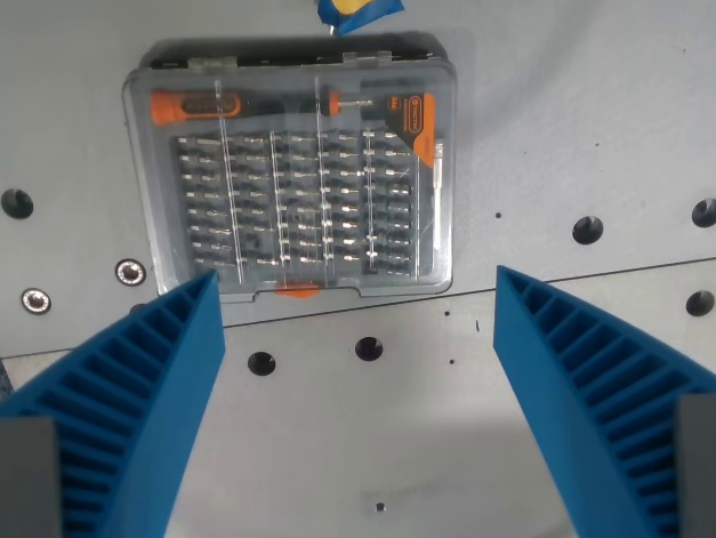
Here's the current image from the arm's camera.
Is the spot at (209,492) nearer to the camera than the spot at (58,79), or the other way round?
the spot at (58,79)
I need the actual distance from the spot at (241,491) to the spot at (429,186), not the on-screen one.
26.1 cm
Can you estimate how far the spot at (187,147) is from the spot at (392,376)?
19.4 cm
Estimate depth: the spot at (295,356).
44.4 cm
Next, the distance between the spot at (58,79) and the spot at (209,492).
28.8 cm
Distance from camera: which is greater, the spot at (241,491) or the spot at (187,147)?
the spot at (241,491)
